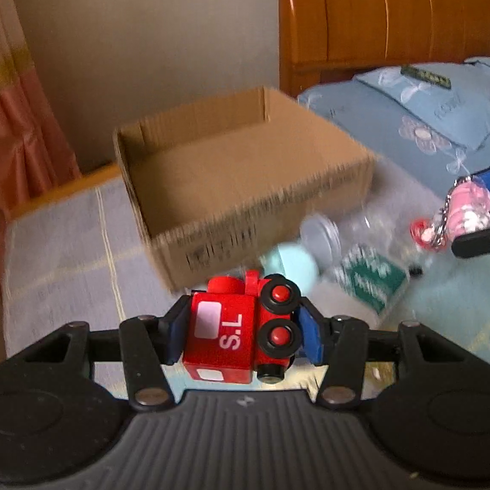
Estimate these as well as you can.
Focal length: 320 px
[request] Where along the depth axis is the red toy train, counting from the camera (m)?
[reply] Around 0.125 m.
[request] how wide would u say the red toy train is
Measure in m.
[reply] It's about 0.046 m across.
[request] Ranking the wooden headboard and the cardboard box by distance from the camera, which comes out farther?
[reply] The wooden headboard.
